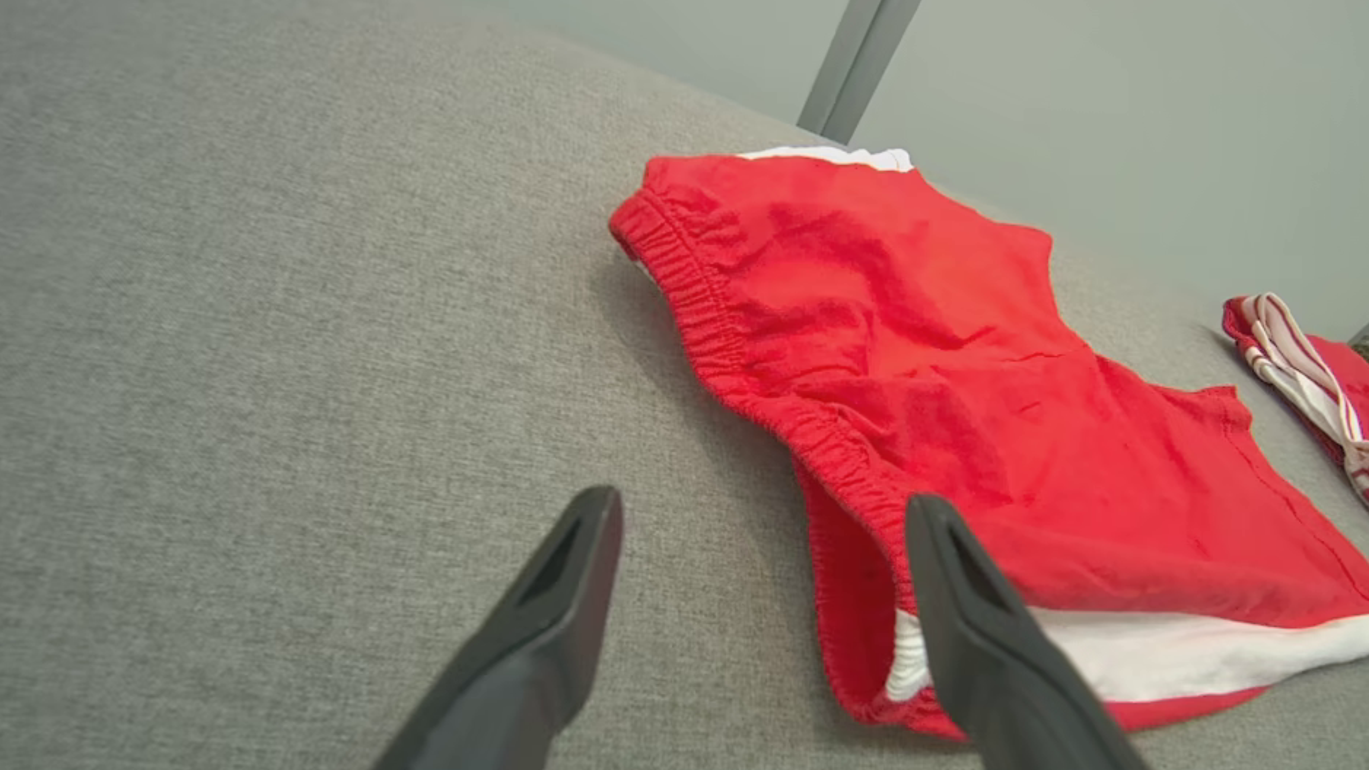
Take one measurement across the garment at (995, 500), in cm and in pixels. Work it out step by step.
Actual span ~ 24.6 cm
Opposite edges: (680, 159), (1193, 715)
Apparent span = sqrt((1193 - 680)**2 + (715 - 159)**2) = 757 px
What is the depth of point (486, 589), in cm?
16.3
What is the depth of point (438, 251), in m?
0.22
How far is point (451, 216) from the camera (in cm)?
23.2
